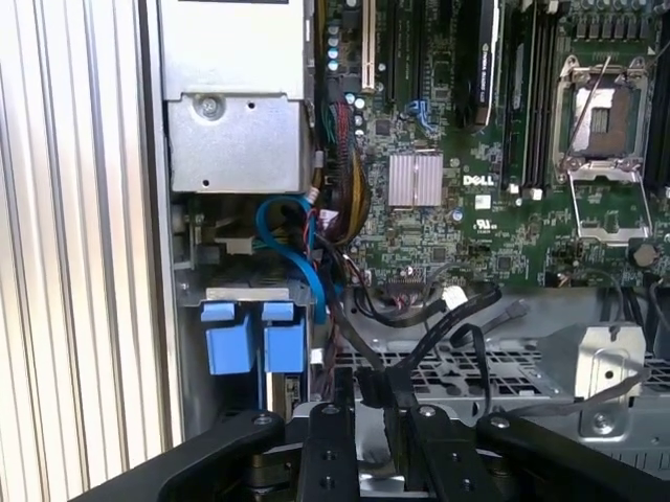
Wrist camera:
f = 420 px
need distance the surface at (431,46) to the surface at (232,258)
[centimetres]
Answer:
approximately 22.8 centimetres
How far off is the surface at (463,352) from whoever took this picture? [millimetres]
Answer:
approximately 372 millimetres
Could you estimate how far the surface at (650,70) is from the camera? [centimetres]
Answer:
approximately 33.4 centimetres
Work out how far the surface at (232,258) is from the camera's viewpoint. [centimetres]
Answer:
approximately 27.5 centimetres
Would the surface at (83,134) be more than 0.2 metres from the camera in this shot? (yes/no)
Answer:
yes
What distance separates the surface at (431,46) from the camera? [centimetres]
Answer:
approximately 32.6 centimetres
